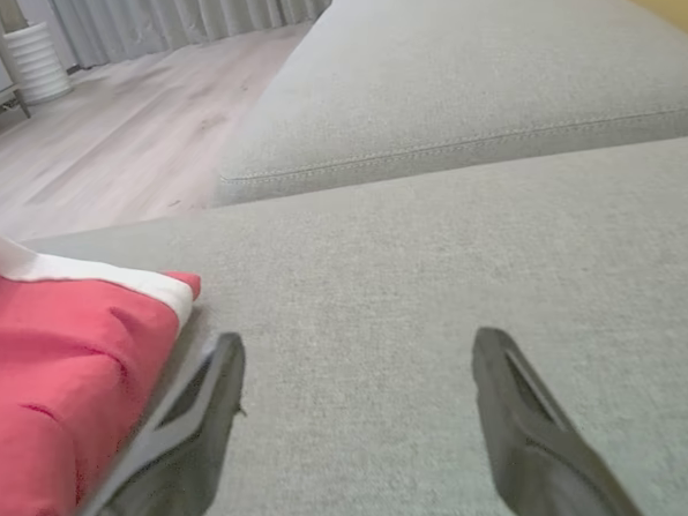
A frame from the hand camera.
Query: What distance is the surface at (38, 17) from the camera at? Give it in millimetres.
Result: The depth is 3395 mm.
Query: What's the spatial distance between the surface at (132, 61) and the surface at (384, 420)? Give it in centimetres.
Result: Estimated: 385 cm.
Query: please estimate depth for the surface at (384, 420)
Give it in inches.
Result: The depth is 8 in.
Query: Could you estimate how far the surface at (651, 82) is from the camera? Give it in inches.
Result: About 21 in from the camera.
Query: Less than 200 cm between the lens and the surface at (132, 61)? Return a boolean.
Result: false
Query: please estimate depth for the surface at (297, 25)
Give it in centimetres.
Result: 343 cm or so.
